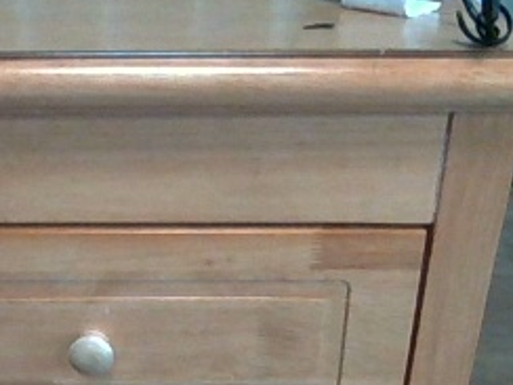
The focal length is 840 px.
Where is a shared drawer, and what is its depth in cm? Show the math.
Pixel: (347, 169)
Opposite edges: (83, 118), (83, 221)
Span in the image = 221 - 118 = 103 px
Physical span ≈ 5.6 cm
Distance = focal length · physical span / span in the image = 840 · 5.6 / 103 = 45.7 cm
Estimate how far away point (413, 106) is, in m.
0.406
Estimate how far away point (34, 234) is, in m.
0.457
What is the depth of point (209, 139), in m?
0.427
